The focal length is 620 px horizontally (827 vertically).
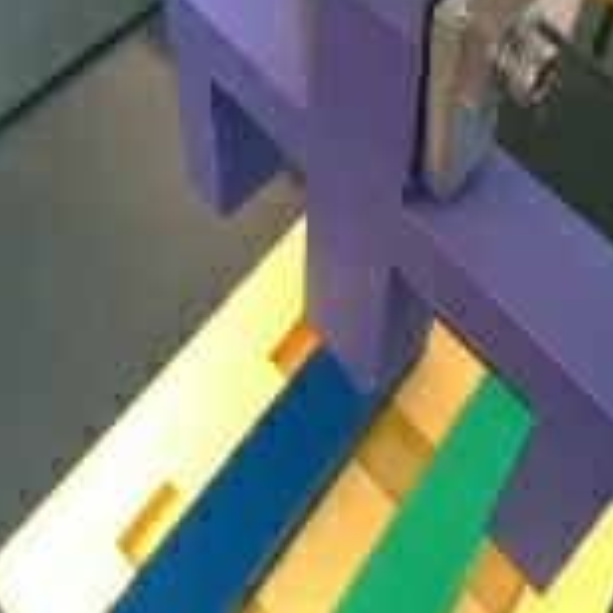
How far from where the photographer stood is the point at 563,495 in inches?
5.53

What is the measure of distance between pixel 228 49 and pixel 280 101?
2.1 centimetres

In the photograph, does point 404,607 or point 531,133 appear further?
point 531,133

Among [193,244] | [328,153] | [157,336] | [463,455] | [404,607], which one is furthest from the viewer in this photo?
[193,244]

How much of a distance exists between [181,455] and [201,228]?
154 millimetres

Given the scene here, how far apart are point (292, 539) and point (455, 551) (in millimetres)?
78

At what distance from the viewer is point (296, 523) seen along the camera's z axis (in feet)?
0.991

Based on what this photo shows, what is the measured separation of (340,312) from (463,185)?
55mm

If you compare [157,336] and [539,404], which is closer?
[539,404]

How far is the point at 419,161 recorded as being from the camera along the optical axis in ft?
0.446

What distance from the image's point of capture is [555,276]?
13.0 cm

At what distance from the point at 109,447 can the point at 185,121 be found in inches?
6.50

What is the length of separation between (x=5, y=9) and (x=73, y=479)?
0.971 feet

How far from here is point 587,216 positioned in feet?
1.138

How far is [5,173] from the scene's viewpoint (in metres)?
0.462

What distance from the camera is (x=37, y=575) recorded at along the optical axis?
0.306 m

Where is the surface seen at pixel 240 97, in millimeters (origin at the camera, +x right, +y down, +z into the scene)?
(-18, -44, 175)

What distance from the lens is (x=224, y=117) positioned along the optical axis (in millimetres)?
200

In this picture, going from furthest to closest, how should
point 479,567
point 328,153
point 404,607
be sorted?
1. point 479,567
2. point 404,607
3. point 328,153

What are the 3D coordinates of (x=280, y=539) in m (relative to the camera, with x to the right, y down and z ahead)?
(-0.011, 0.080, 0.294)

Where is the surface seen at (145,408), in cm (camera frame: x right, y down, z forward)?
(-8.3, 3.9, 33.7)

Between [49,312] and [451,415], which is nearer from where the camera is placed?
[451,415]

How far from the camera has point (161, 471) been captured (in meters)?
0.325
